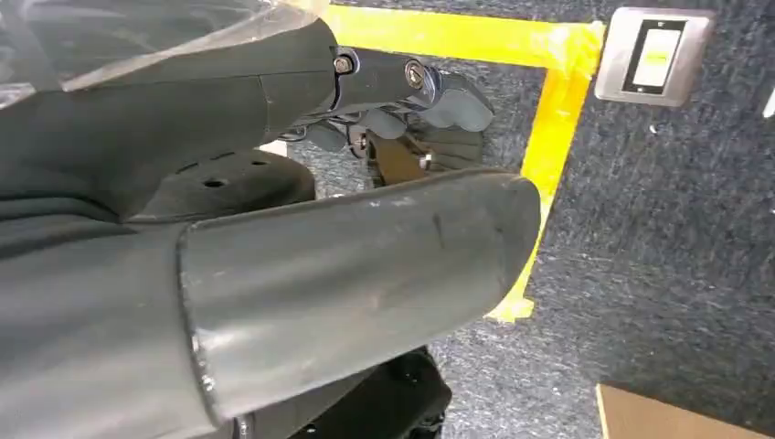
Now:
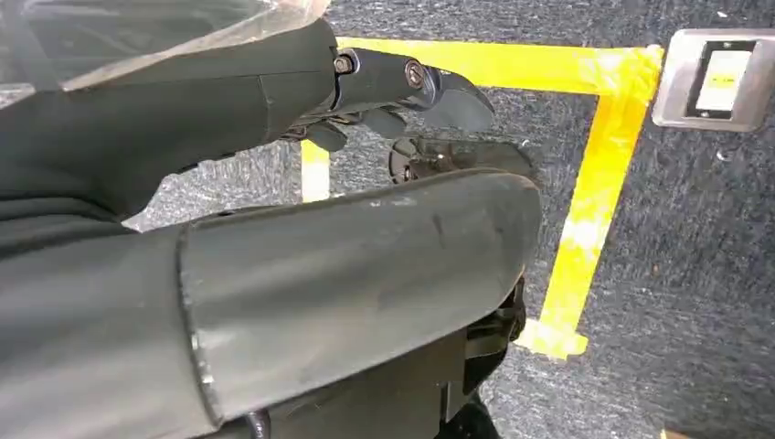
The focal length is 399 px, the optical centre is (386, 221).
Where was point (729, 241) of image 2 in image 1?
[658, 209]
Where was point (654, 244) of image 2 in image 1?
[594, 212]
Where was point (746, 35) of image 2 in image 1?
[677, 15]
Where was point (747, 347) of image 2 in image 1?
[670, 305]
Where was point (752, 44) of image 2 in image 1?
[682, 24]
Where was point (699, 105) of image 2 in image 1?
[636, 81]
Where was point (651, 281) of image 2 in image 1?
[590, 246]
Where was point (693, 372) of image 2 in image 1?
[625, 330]
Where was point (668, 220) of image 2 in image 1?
[606, 190]
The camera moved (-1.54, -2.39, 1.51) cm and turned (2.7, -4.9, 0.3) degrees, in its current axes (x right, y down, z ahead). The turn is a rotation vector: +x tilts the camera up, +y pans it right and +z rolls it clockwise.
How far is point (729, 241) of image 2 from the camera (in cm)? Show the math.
In image 1: (658, 209)
Lens distortion: small
With the camera's turn undone = (658, 209) rotated by (-2.7, 4.9, -0.3) degrees = (711, 226)
Shift in x = 711 − 729 = -18 px
Pixels from centre = 711 − 386 = 325 px
Depth = (focal length × move right − pixels from centre × move ahead) / shift = (399 × (-1.54) − 325 × 1.51) / (-18) = (-614.46 − 490.75) / (-18) = -1105.21 / (-18) = 61.4 cm
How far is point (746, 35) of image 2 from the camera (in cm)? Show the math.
In image 1: (677, 15)
Lens distortion: small
With the camera's turn undone = (677, 15) rotated by (-2.7, 4.9, -0.3) degrees = (724, 23)
Shift in x = 724 − 746 = -22 px
Pixels from centre = 724 − 386 = 338 px
Depth = (focal length × move right − pixels from centre × move ahead) / shift = (399 × (-1.54) − 338 × 1.51) / (-22) = (-614.46 − 510.38) / (-22) = -1124.84 / (-22) = 51.1 cm
